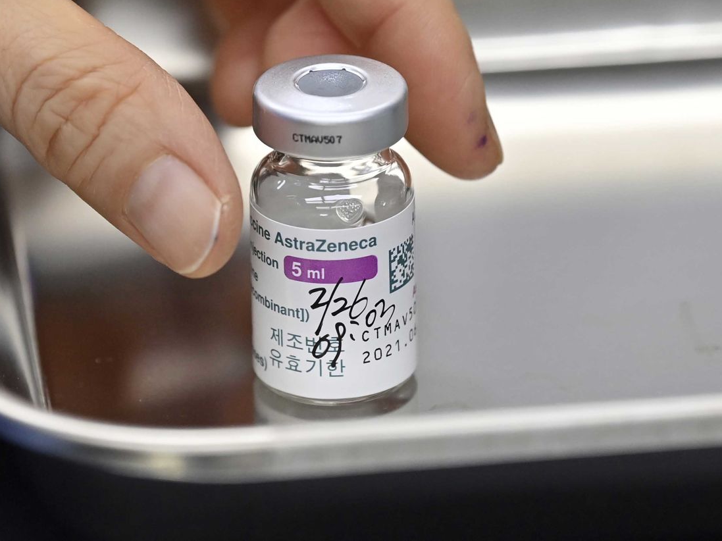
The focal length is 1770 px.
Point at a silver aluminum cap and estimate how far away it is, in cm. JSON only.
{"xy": [330, 107], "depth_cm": 23.0}
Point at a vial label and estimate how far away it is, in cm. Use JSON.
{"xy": [334, 306], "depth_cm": 23.7}
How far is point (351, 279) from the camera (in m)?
0.24
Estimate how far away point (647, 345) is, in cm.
26.9
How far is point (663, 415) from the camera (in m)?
0.22
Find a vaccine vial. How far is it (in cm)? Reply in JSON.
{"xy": [333, 231], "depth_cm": 23.3}
